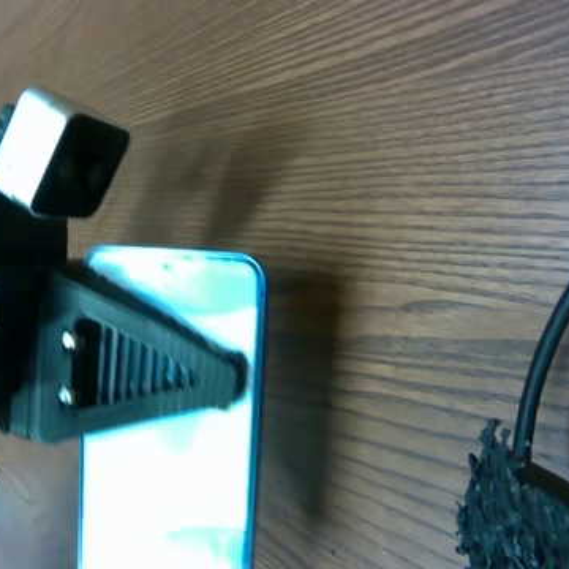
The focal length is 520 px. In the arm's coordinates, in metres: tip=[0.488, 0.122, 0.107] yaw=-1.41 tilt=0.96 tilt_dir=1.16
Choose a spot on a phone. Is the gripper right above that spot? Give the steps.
Phone: at (169, 467)
Going straight down, the gripper lands at: (498, 395)
Gap right in the image ≈ -0.096 m
Gap up in the image ≈ -0.034 m
Image right, in the arm's axes = (cos(yaw), sin(yaw)) = (cos(-1.41), sin(-1.41)) = (0.160, -0.987)
Image up, in the arm's axes = (-sin(yaw), cos(yaw)) = (0.987, 0.160)
Move = gap right × image right + gap up × image up = -0.096 × (0.160, -0.987) + (-0.034) × (0.987, 0.160) = (-0.049, 0.089) m
Target = tip + move = (0.488, 0.122) + (-0.049, 0.089) = (0.439, 0.211) m
Length of the move = √((-0.049)² + 0.089²) = 0.102 m
Lined up (within 0.02 m)? 0.102 ≥ 0.02, so no
